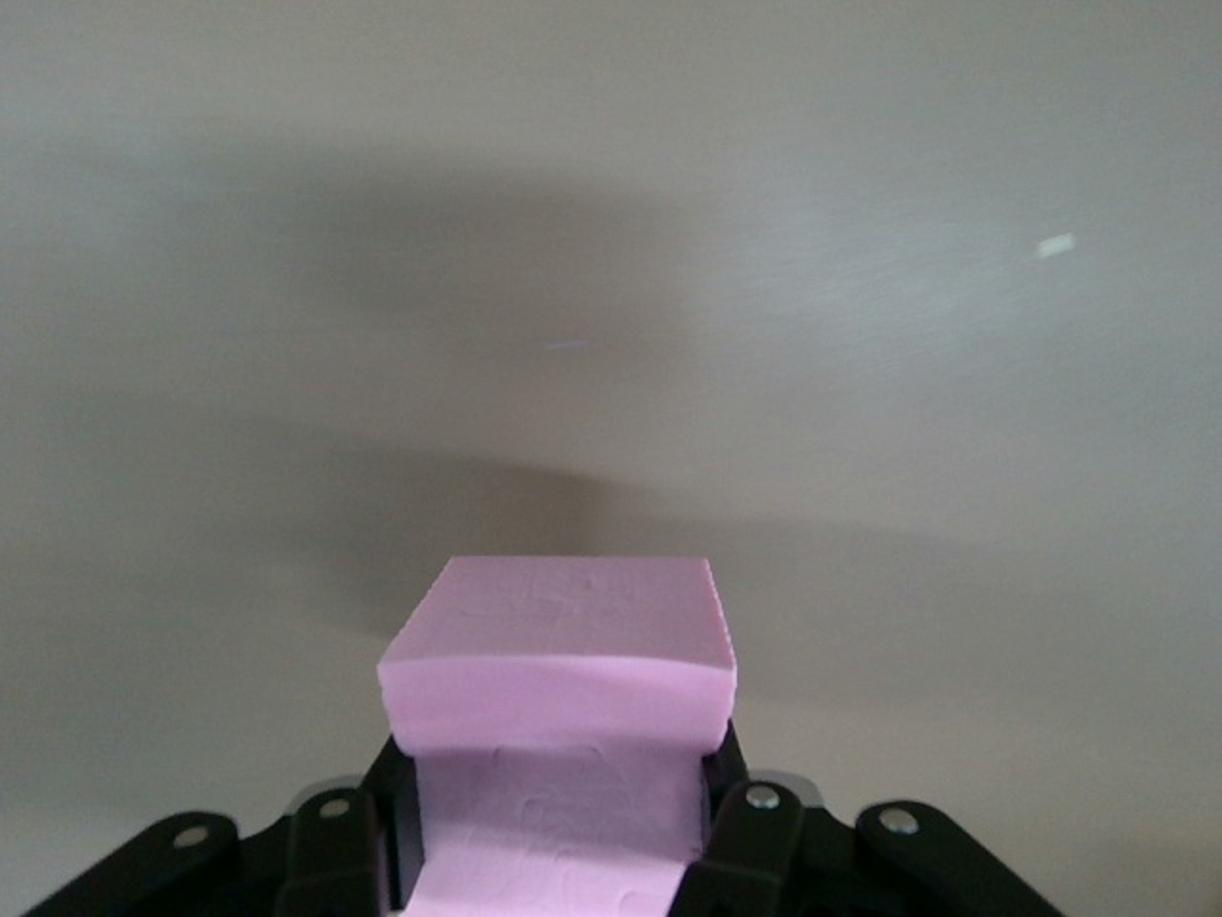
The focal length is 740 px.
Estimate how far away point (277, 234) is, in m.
0.220
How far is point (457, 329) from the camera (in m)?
0.226
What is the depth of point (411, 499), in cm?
24.2
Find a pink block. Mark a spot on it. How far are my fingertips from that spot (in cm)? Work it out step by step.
Where the fingertips would meet: pixel (566, 730), depth ≈ 16.4 cm
Pink block: pixel (558, 688), depth ≈ 12.2 cm
Forward = object depth - fingertip depth = 12.2 - 16.4 = -4.2 cm
Right of the fingertips ≈ 0.1 cm
Down from the fingertips ≈ -2.2 cm
Total distance = √(forward² + right² + down²) = √((-4.2)² + 0.1² + (-2.2)²) = 4.7 cm
